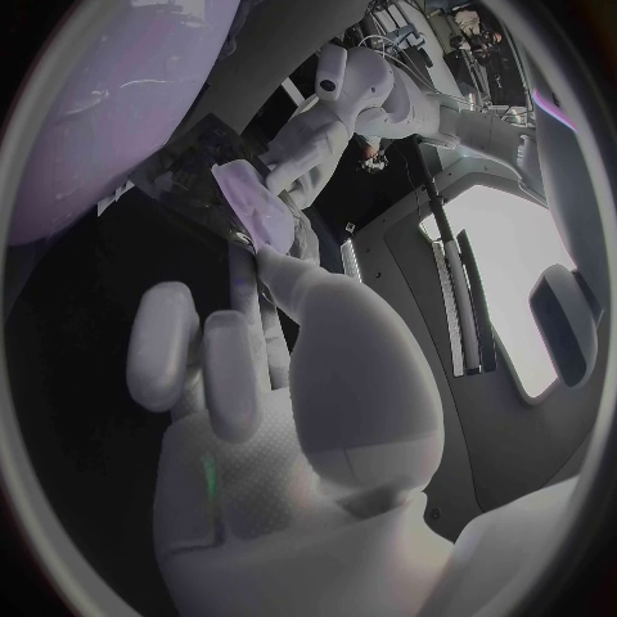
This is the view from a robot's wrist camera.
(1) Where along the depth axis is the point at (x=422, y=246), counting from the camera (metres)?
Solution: approx. 1.74m
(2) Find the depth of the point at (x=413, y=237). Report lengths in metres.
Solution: approx. 1.89m
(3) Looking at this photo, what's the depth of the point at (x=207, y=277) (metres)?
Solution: approx. 0.62m
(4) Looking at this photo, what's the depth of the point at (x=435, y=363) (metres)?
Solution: approx. 1.18m
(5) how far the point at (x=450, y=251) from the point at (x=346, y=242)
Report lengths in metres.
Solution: approx. 2.42m
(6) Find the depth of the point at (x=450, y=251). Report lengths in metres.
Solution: approx. 0.44m
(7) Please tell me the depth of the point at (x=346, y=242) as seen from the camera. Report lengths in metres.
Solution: approx. 2.74m
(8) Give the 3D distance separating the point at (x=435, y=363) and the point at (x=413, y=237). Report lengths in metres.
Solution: approx. 1.34m
